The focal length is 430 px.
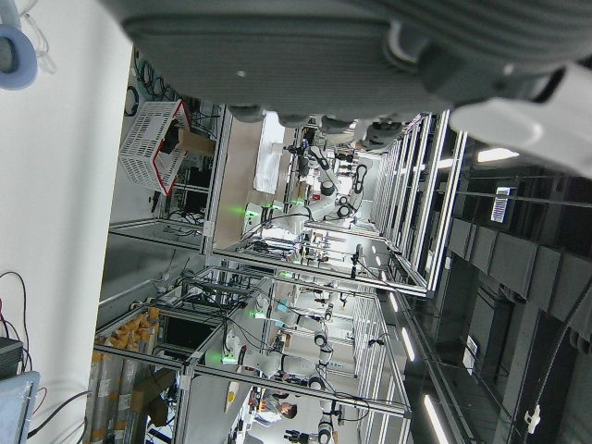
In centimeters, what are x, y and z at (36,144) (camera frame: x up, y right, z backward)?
(15.4, -53.4, -87.3)

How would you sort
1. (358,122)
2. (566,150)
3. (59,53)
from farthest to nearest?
(59,53) → (358,122) → (566,150)

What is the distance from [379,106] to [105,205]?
1037mm

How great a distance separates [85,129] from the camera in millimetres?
950

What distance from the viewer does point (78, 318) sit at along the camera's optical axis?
1010 millimetres

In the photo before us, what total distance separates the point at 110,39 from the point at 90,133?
21.8 centimetres

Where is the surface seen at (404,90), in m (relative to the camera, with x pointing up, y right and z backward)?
(0.031, 0.025, -0.101)

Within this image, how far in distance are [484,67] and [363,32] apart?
0.95 inches

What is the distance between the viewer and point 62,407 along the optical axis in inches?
39.77

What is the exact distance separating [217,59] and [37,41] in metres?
0.93

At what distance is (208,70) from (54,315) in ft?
3.40

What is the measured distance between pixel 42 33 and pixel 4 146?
23.5 cm

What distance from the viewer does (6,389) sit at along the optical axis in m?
0.79

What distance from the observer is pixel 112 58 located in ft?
3.19

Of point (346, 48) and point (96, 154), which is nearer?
point (346, 48)

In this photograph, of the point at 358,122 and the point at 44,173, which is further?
the point at 44,173

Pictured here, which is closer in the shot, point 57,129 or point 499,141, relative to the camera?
point 499,141

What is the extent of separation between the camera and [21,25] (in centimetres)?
79.1

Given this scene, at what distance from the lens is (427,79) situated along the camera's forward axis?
0.09 meters

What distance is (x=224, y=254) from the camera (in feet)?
6.73

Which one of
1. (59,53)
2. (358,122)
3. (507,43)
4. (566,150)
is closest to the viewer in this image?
(507,43)

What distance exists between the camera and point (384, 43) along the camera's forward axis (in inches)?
3.46

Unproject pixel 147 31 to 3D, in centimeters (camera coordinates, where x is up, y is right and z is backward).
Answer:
(4.1, -3.3, -9.4)
